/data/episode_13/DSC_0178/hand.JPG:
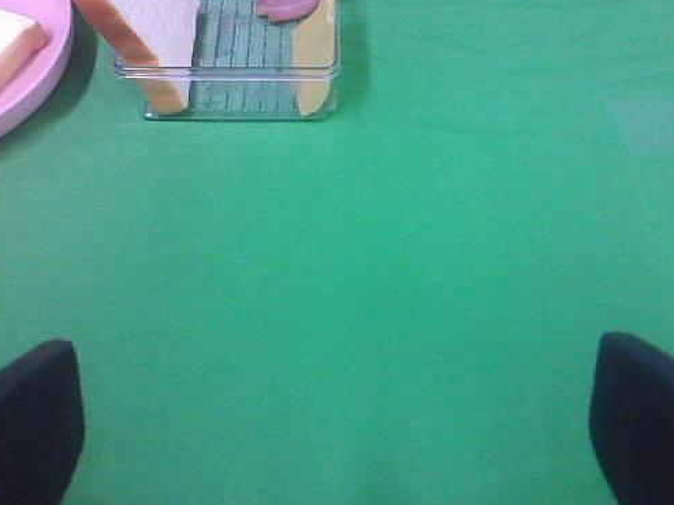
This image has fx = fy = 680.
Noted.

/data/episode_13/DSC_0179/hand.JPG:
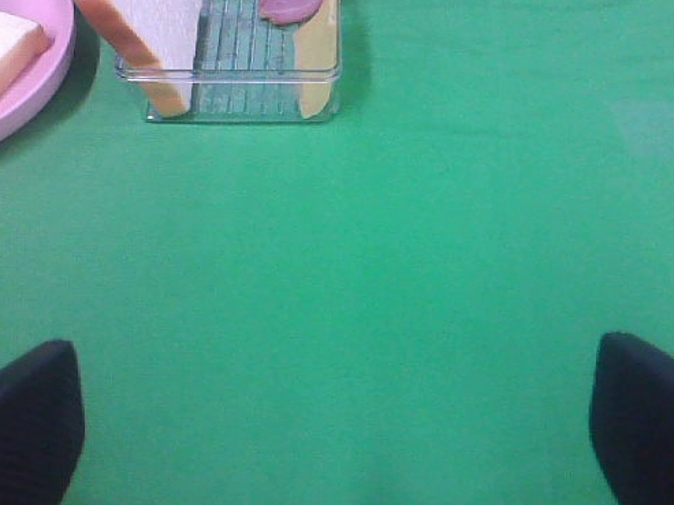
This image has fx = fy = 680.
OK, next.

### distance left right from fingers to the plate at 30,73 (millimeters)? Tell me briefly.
Best guess: 186 mm left.

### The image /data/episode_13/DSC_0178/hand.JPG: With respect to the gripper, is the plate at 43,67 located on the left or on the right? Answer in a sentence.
It's left for the plate at 43,67.

